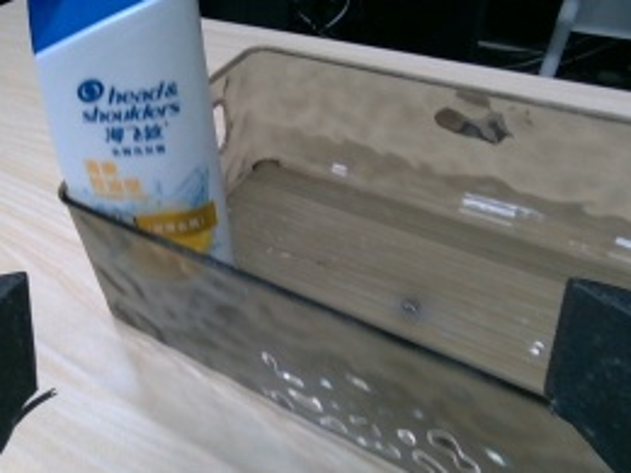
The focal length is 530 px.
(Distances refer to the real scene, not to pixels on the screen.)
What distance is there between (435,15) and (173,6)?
1.467 meters

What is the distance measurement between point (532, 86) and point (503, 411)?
33.4 centimetres

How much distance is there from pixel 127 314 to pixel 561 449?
176 mm

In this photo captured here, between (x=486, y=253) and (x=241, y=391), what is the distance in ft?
0.476

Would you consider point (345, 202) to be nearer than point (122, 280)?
No

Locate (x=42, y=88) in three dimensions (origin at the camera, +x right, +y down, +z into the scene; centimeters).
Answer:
(-8.9, -4.9, 16.2)

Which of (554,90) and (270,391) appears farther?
(554,90)

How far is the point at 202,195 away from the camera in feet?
0.641

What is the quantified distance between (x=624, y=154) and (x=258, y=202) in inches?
7.03

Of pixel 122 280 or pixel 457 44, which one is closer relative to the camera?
pixel 122 280

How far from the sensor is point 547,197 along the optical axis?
27.9 centimetres

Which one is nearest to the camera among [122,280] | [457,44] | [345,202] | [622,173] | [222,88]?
[122,280]

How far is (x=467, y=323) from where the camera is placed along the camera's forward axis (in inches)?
9.93

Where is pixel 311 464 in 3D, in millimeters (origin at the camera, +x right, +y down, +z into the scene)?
(-2, 87, 201)

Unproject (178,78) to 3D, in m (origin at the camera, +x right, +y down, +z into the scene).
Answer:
(-0.044, -0.050, 0.164)

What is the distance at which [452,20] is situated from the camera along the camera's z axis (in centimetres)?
142.9

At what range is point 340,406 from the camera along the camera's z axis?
19.3cm

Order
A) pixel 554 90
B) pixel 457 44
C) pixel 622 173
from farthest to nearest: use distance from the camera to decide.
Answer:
pixel 457 44 > pixel 554 90 > pixel 622 173

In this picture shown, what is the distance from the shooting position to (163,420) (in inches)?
8.30

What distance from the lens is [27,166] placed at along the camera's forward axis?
1.105ft

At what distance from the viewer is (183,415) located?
21.3 cm

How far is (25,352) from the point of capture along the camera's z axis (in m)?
0.079
